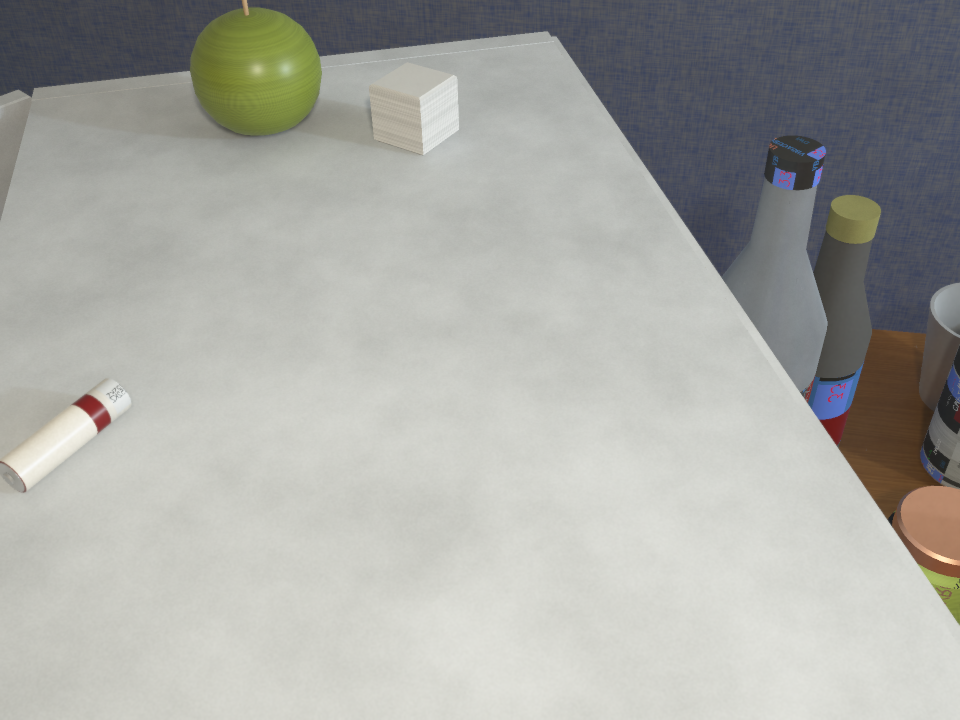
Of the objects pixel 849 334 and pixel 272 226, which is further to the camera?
pixel 849 334

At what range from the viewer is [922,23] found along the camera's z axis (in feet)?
3.409

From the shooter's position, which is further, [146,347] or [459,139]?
[459,139]

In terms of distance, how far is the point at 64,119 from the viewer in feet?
1.873

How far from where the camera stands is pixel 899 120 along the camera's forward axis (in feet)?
3.639

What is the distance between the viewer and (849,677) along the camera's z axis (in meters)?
0.293

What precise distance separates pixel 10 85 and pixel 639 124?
79.2cm

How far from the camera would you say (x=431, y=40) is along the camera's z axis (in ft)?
3.758

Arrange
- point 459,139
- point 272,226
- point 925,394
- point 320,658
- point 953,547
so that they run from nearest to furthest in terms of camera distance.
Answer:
point 320,658, point 272,226, point 459,139, point 953,547, point 925,394

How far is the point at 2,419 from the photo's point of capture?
0.384 m

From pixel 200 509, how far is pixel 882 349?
2.300 feet

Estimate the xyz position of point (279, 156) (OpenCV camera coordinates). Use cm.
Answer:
(-10.6, -10.7, 53.3)

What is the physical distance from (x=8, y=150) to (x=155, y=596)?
0.386 meters

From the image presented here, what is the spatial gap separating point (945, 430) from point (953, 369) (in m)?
0.048

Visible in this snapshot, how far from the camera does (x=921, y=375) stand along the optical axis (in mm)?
830

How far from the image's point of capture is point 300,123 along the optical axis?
0.561 meters

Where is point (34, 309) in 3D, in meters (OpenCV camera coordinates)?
(-0.192, -0.022, 0.437)

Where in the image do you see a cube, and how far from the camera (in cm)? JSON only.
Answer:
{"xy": [414, 108], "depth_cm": 51.3}
